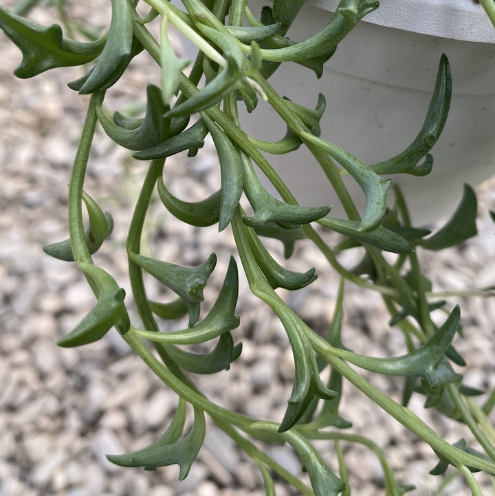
closest to cam between the dolphin-shaped leaf @ (211, 321) and the point at (455, 174)? Answer: dolphin-shaped leaf @ (211, 321)
closest to cam between the point at (462, 115) and the point at (291, 320)? Answer: point at (291, 320)
What distance separates the dolphin-shaped leaf @ (211, 321) from the point at (455, 174)? [inches] Roughly is fine. Answer: 4
Looking at this photo, what's the depth of the point at (190, 289)? [inches] Roughly is fine. Answer: 9
